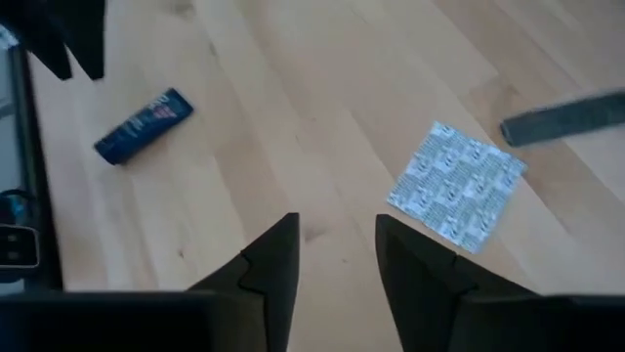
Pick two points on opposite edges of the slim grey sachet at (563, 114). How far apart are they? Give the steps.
Real size ≈ 3.0 cm
Endpoints: (560, 102), (568, 135)
Size in the image = sqrt((568 - 560)^2 + (135 - 102)^2) = 34 px
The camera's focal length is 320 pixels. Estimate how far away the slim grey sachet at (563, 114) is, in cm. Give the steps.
Distance from the camera = focal length * real size / size in the image = 320 * 3.0 / 34 = 28.2 cm
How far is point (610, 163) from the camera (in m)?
0.255
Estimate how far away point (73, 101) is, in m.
0.388
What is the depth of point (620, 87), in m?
0.273
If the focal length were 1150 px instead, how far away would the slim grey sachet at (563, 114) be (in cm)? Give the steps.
Distance from the camera = focal length * real size / size in the image = 1150 * 3.0 / 34 = 101.5 cm
